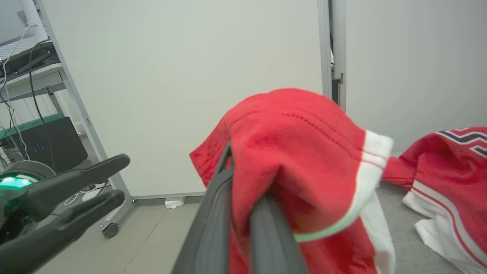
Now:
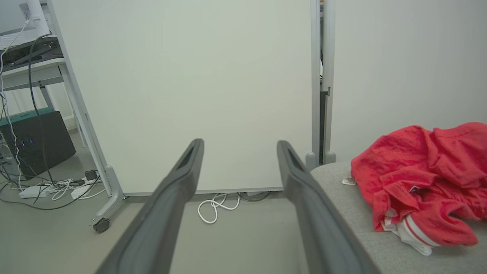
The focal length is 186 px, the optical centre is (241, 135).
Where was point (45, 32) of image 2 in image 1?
[43, 38]
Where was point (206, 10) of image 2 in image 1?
out of view
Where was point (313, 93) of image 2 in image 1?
[324, 81]
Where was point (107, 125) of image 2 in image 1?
[110, 128]
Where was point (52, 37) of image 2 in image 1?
[49, 42]
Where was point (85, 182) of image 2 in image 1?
[95, 186]
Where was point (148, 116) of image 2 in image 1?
[149, 117]
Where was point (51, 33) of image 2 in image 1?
[49, 39]
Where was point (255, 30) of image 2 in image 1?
[255, 17]
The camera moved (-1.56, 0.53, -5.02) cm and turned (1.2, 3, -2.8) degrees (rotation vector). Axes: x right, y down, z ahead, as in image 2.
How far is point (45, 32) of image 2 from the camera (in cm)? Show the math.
Match in image 1: (43, 38)
Lens distortion: too large to triangulate
Depth by eye ≈ 80.0 cm
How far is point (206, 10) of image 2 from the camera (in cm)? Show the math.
Match in image 1: out of view, so can't triangulate
Depth by eye ≈ 63.2 cm
